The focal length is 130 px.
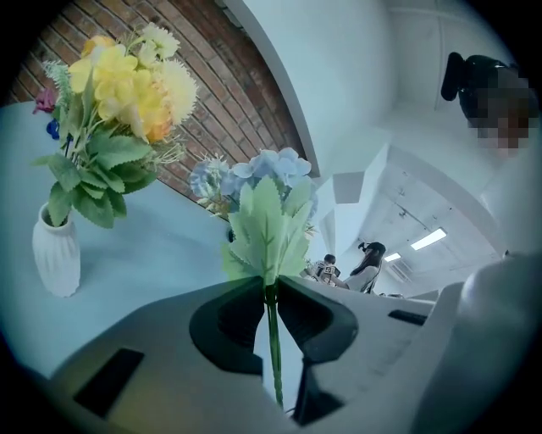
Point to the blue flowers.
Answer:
(262, 182)

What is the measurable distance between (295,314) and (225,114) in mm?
651

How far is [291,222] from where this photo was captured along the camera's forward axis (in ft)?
0.346

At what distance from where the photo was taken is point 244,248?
0.322 ft

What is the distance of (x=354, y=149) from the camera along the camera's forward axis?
0.772 m

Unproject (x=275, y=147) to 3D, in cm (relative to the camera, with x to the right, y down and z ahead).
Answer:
(3.1, -38.0, 67.6)

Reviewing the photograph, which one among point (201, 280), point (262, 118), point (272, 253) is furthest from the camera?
point (262, 118)

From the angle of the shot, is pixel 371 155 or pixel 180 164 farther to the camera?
pixel 371 155

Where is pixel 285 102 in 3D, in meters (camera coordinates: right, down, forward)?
(0.080, -0.580, 0.529)

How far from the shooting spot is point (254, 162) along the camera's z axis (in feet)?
0.345

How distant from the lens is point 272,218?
0.096 meters

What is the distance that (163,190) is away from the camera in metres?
0.429

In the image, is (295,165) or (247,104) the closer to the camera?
(295,165)

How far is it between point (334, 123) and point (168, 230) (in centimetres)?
94.6

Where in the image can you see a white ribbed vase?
(57,255)

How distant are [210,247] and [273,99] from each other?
0.728m

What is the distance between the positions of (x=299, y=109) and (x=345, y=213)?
151.4cm

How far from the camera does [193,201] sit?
0.595 meters

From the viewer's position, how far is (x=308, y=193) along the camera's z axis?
0.111m
